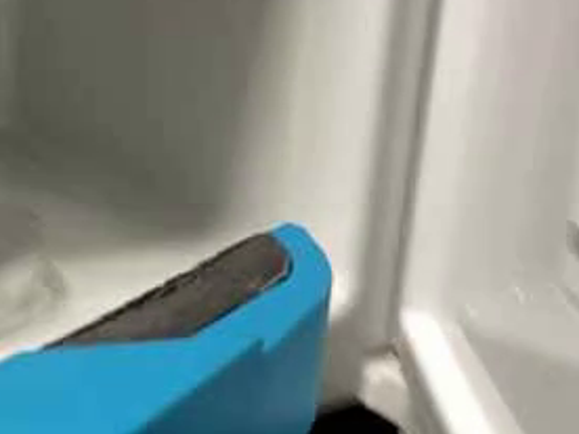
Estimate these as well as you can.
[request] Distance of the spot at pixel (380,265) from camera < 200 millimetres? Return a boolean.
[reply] False
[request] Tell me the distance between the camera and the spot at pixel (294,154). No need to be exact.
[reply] About 314 millimetres
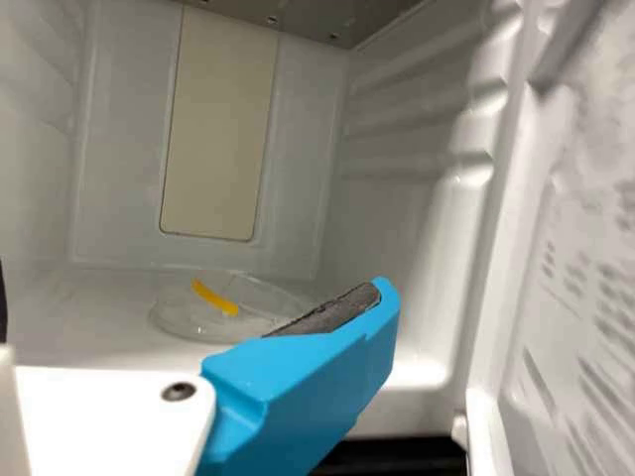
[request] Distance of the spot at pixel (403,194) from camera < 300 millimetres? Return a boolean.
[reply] False
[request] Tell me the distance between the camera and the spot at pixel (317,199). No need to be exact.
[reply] About 491 millimetres
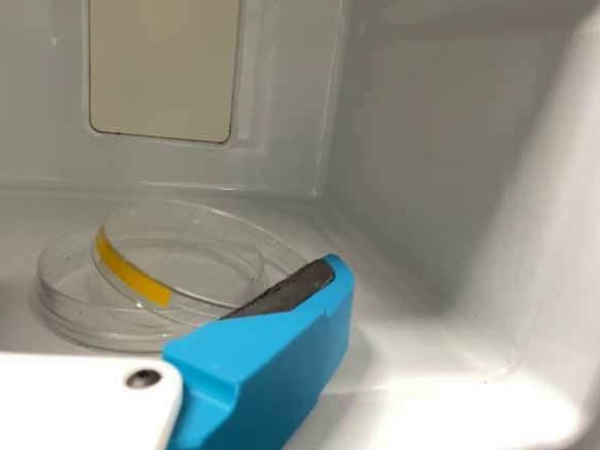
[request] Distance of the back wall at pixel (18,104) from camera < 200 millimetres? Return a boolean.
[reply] False
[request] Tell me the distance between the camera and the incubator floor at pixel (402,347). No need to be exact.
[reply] About 185 millimetres
